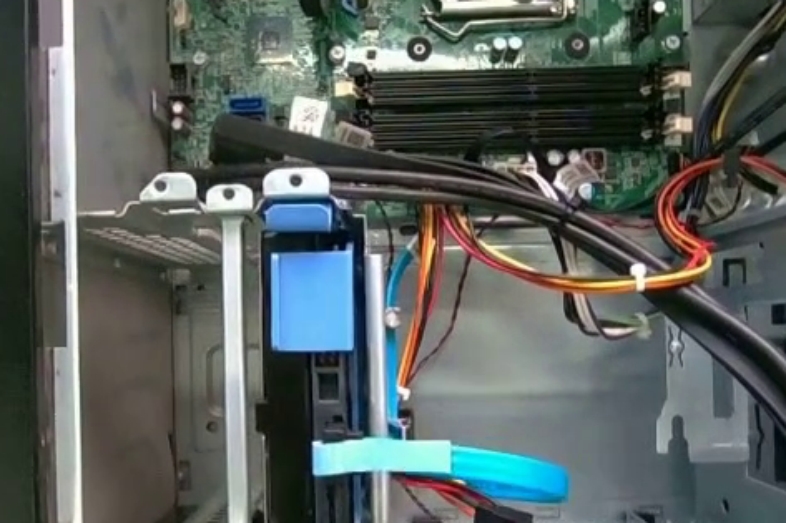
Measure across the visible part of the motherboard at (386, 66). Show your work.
True size ~ 23.5 cm
Opposite edges: (171, 66), (680, 66)
Apparent size = 680 - 171 = 509 px
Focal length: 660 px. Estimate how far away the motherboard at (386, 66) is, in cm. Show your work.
Distance = focal length * true size / apparent size = 660 * 23.5 / 509 = 30.5 cm
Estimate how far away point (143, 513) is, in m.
0.26
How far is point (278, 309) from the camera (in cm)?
17.1
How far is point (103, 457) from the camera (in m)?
0.23
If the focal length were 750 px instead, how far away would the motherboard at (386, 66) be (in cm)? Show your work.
Distance = focal length * true size / apparent size = 750 * 23.5 / 509 = 34.6 cm
